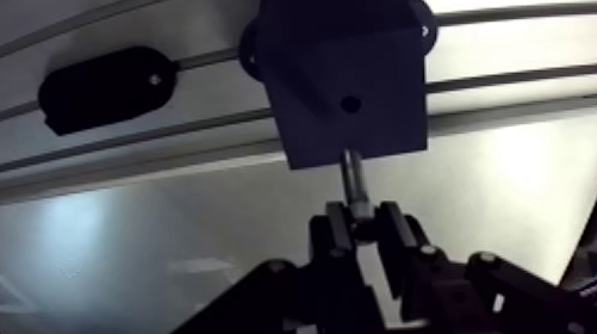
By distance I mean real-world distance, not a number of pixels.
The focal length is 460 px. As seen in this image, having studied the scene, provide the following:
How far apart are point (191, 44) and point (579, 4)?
0.254 metres

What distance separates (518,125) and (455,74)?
0.064 meters

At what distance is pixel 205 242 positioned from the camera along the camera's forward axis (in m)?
0.396

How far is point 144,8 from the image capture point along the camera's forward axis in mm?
249

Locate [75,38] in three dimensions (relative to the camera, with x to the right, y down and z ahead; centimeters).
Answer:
(-14.2, -8.3, 26.0)

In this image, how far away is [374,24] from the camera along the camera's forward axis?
0.194 meters

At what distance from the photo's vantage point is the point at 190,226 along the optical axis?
1.240ft

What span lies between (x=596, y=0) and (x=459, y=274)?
0.235 m

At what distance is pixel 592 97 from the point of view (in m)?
0.291

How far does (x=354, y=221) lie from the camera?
0.172 m

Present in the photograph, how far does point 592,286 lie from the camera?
1.478 m

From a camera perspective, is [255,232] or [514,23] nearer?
[514,23]

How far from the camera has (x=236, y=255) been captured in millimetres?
408

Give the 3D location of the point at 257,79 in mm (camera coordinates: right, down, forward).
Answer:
(-24, -53, 275)

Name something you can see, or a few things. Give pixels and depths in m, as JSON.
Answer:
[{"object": "dark block", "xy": [344, 78], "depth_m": 0.206}, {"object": "bolt", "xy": [354, 179], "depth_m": 0.191}]

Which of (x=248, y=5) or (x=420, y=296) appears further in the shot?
(x=248, y=5)

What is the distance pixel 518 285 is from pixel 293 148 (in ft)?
0.466

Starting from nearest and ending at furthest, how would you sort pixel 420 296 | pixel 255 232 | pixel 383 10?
pixel 420 296
pixel 383 10
pixel 255 232
